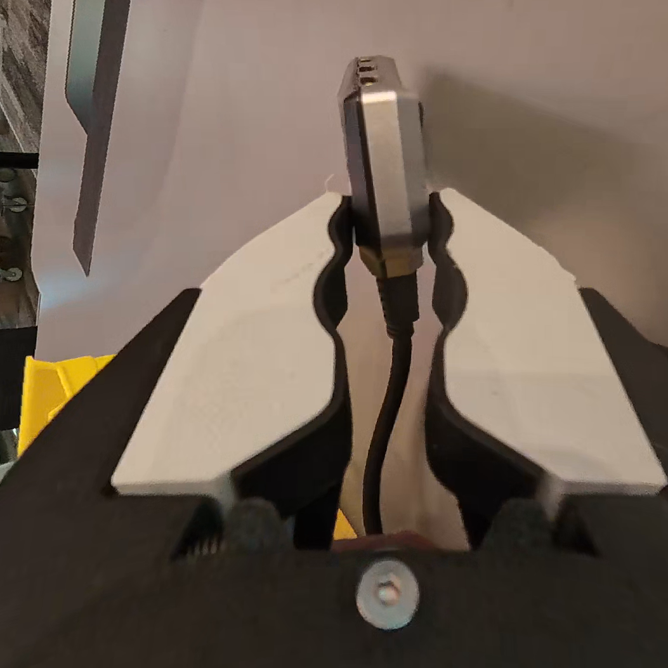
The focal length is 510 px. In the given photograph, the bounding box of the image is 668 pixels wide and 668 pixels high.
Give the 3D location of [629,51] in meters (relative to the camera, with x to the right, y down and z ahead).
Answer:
(0.083, -0.080, 0.122)

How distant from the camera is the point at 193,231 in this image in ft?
1.124

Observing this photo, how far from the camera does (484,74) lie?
157 millimetres

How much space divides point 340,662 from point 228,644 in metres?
0.010

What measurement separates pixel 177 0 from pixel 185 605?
1.148ft

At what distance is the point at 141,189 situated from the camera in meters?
0.394

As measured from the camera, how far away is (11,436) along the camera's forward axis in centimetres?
518.2

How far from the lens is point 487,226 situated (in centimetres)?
10.3

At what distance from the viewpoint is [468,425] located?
0.071m

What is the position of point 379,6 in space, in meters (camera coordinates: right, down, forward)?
(0.019, -0.133, 0.184)

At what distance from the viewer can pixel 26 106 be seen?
3226mm

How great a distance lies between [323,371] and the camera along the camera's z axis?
8.0cm

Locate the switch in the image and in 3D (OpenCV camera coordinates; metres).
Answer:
(382, 157), at (0.011, -0.040, 0.106)

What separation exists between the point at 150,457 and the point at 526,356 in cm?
5.4
